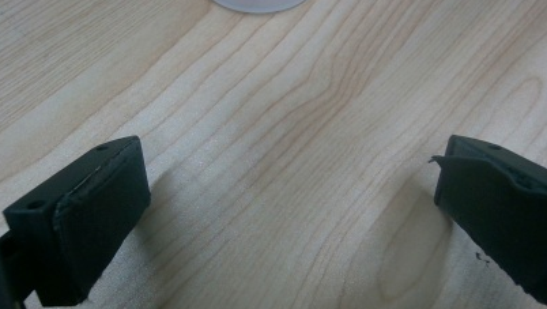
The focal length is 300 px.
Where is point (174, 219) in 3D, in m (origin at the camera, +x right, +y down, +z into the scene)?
(-0.032, 0.021, 0.095)

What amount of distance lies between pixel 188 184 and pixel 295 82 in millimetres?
55

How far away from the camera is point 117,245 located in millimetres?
72

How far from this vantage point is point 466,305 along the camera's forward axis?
87mm

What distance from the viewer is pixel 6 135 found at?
10.5 centimetres

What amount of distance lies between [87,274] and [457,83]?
0.440 feet

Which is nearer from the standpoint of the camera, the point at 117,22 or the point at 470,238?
the point at 470,238

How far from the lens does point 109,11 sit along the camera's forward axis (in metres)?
0.13

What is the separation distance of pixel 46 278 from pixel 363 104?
0.343 feet

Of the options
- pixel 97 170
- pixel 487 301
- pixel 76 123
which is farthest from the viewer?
pixel 76 123

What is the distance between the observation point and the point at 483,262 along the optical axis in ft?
0.30

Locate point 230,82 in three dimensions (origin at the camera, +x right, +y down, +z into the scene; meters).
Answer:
(-0.017, -0.028, 0.114)

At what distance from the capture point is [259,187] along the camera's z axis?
0.325ft

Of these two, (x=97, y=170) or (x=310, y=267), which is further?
(x=310, y=267)

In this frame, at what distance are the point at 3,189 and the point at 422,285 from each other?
0.14 metres

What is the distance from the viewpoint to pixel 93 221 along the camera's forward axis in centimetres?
6.3

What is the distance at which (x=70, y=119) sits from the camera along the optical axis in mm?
108

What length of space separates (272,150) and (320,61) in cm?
4.3

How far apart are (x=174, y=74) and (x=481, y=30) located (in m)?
0.13

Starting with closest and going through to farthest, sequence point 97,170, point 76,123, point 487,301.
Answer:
point 97,170 → point 487,301 → point 76,123

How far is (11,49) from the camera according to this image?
11.9 cm

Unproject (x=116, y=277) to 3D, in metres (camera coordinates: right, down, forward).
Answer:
(-0.048, 0.037, 0.088)

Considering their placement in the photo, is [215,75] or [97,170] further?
[215,75]
